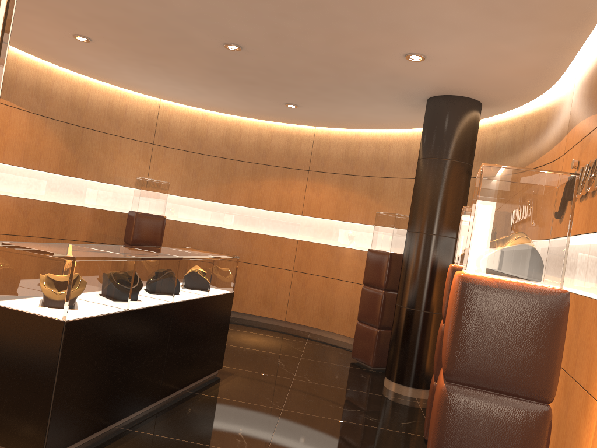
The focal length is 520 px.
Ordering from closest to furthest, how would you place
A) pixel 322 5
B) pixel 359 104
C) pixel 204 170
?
pixel 322 5 < pixel 359 104 < pixel 204 170

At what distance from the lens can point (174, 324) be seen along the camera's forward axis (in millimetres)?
4222

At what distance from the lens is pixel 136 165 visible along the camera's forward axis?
8140 millimetres

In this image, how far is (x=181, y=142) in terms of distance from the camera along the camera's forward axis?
27.6 ft

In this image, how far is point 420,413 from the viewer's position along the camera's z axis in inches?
199

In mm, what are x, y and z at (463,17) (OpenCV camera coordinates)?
(1214, -1514, 3799)

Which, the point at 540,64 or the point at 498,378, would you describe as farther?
the point at 540,64

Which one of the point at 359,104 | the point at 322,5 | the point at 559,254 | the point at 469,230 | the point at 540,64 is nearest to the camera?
the point at 559,254

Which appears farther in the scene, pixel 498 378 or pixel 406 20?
pixel 406 20

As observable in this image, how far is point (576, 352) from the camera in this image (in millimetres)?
3225

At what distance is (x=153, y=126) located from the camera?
823cm

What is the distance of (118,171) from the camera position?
7.99m

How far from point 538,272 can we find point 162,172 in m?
6.97

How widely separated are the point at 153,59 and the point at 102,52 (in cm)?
63

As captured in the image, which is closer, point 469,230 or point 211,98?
point 469,230

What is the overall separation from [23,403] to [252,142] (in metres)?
6.19

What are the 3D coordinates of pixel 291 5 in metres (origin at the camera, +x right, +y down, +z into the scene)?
(-0.05, -1.71, 4.05)

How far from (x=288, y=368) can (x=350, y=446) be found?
2031 millimetres

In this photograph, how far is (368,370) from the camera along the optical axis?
21.2 feet

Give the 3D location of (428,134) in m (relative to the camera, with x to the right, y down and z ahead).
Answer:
(1.46, -1.00, 5.78)

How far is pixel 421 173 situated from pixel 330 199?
8.79ft

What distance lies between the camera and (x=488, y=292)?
7.38 ft

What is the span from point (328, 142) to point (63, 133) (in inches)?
157
